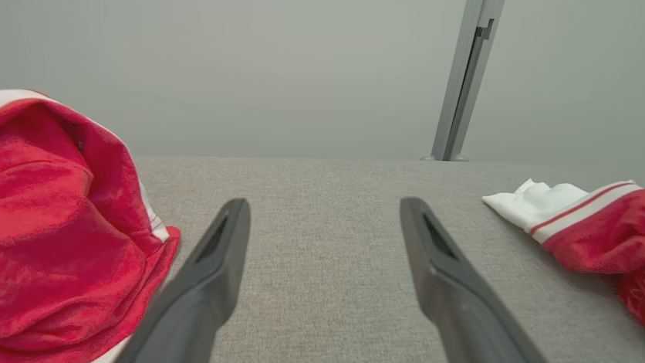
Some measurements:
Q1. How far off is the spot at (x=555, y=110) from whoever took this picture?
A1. The camera is 73cm from the spot at (x=555, y=110).

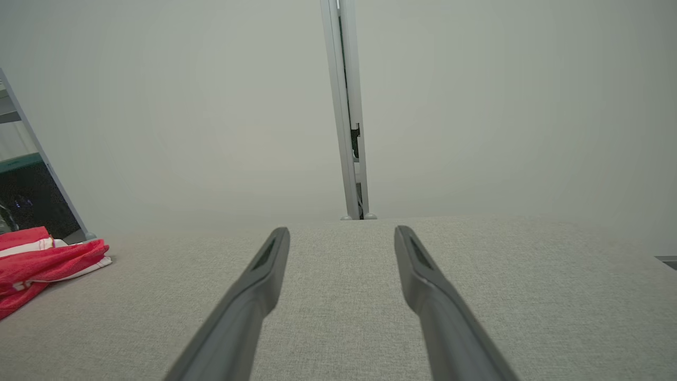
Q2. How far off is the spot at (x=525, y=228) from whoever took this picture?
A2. The camera is 39cm from the spot at (x=525, y=228).

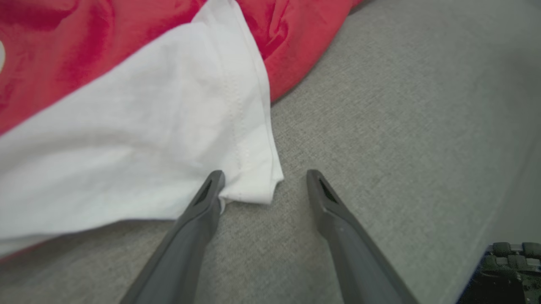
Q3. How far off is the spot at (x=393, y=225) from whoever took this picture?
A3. The camera is 10cm from the spot at (x=393, y=225).

